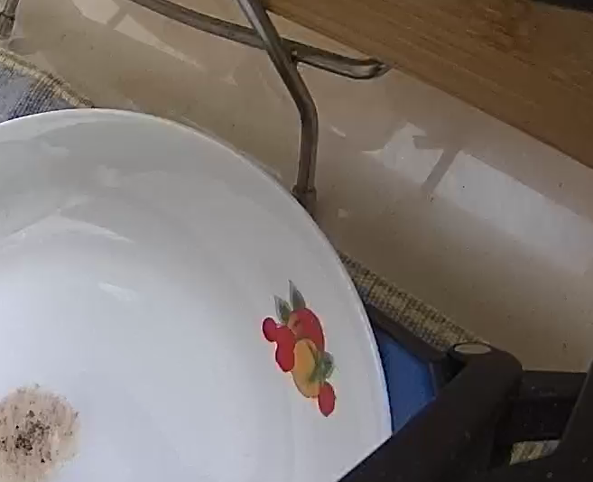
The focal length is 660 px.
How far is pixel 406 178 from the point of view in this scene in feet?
0.60

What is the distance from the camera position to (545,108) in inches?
4.61

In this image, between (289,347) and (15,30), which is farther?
(15,30)

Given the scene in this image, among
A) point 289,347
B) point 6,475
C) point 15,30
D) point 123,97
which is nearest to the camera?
point 289,347

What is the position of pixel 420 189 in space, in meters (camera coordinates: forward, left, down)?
(0.182, -0.034, -0.013)

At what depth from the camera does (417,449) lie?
7.3cm

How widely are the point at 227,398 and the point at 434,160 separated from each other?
84 millimetres

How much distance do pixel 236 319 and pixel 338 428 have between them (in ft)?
0.17

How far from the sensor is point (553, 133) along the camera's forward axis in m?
0.12

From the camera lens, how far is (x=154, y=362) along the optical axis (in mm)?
171

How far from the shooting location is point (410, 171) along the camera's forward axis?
18.4 centimetres

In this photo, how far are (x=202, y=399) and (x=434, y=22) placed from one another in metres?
0.10

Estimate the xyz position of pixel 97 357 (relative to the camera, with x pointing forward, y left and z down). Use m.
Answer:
(0.175, 0.053, 0.033)

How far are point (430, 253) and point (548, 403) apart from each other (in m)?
0.09

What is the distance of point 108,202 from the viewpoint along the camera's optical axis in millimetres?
166

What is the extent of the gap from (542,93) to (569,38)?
0.01 metres

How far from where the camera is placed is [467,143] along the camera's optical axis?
0.604 feet

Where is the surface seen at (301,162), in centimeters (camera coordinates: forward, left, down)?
(18.1, -0.1, -2.1)

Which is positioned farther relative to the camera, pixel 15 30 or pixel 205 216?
pixel 15 30

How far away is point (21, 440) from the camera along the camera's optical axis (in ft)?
0.56

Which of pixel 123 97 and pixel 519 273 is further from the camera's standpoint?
pixel 123 97

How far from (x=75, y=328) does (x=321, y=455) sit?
86 mm

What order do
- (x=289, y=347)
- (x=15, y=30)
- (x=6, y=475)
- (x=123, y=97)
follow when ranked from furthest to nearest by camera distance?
(x=15, y=30) → (x=123, y=97) → (x=6, y=475) → (x=289, y=347)
